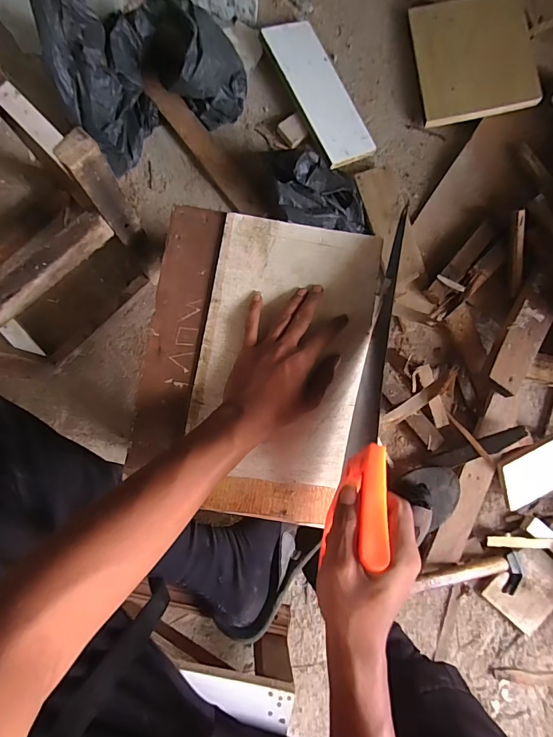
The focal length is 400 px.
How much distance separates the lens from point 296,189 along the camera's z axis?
639 millimetres

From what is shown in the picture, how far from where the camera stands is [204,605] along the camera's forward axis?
542 millimetres

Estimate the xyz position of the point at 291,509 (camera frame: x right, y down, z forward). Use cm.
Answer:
(1.6, 15.7, 44.7)

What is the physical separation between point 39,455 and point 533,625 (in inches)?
33.82

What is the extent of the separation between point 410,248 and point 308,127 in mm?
273

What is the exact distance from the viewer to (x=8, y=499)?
1.378 ft

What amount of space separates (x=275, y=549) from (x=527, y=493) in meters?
0.486

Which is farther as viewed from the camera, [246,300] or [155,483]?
[246,300]

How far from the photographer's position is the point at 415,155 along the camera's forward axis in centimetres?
75.4

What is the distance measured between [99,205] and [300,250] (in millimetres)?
217

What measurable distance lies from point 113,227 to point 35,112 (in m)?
0.151

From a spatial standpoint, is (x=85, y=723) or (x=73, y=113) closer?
(x=85, y=723)

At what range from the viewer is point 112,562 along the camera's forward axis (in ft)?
0.854

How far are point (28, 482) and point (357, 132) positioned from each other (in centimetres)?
74.7

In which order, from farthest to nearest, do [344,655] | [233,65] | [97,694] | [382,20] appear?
[382,20] > [233,65] > [97,694] > [344,655]

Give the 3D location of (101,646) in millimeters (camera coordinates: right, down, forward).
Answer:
(-158, 251, 358)

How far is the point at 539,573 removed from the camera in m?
0.719

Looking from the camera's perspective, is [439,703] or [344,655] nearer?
[344,655]

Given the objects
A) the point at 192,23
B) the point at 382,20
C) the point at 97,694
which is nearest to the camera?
the point at 97,694

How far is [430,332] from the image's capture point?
0.723 metres

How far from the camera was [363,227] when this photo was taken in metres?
0.704

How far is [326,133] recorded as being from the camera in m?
0.711

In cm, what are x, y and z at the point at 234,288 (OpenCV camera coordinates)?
(-4.8, -9.2, 46.3)
